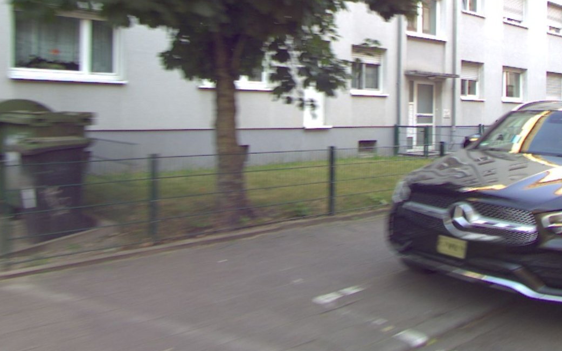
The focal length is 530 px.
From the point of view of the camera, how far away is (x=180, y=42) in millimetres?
5790

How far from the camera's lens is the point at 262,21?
5826mm

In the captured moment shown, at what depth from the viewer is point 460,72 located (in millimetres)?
16758

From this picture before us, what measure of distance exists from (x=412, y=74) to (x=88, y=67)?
31.3ft

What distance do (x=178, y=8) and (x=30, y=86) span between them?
5.56 m

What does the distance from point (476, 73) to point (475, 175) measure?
1542cm

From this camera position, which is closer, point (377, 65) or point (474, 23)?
point (377, 65)

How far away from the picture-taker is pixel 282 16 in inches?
218

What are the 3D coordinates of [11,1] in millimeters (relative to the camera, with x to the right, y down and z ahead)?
(-2847, -1762, 5519)

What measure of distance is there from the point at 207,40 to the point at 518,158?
11.3 feet

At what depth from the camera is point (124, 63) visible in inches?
395

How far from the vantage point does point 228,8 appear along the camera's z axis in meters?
6.04

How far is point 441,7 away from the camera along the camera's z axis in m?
16.7

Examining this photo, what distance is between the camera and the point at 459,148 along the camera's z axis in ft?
17.3

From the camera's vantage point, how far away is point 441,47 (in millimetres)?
16603

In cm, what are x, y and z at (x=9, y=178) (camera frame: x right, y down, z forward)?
(-228, 2, 457)

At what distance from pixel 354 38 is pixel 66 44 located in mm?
7363

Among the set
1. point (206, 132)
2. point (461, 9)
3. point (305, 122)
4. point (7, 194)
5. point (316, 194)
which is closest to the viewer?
point (7, 194)

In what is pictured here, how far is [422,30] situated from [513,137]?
10689mm

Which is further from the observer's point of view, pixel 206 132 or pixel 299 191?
pixel 206 132

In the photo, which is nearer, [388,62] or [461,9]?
[388,62]

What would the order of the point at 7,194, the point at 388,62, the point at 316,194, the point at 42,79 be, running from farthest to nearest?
1. the point at 388,62
2. the point at 42,79
3. the point at 316,194
4. the point at 7,194

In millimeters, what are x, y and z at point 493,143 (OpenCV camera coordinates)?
(2191, -319, 5499)
